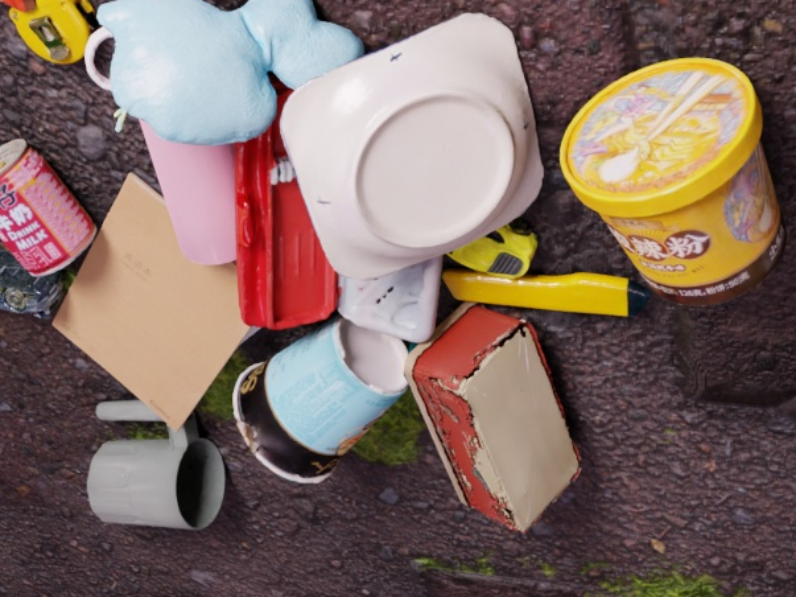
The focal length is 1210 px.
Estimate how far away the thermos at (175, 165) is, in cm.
85.8
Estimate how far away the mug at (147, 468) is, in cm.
113.4
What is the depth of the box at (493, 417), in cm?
91.9
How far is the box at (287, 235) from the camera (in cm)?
85.8
